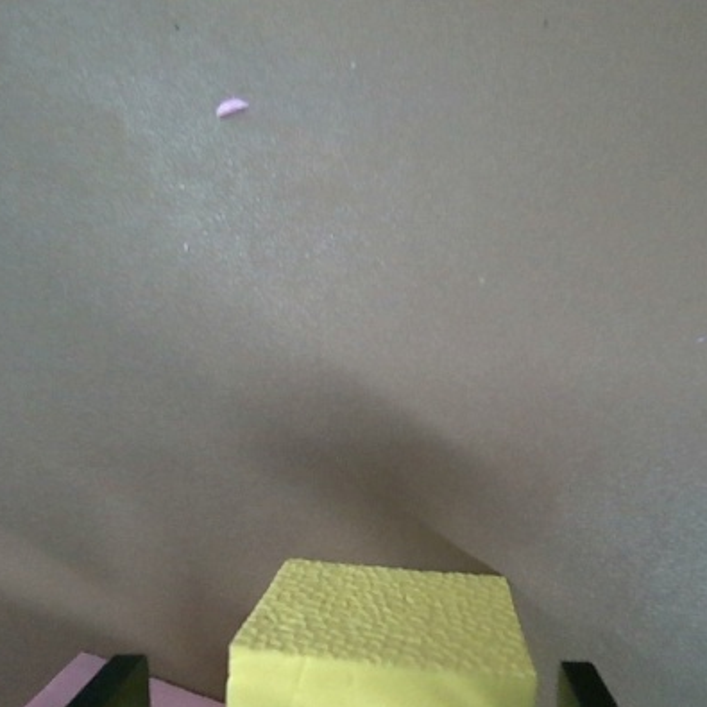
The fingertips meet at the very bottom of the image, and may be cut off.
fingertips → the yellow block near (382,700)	3.3 cm
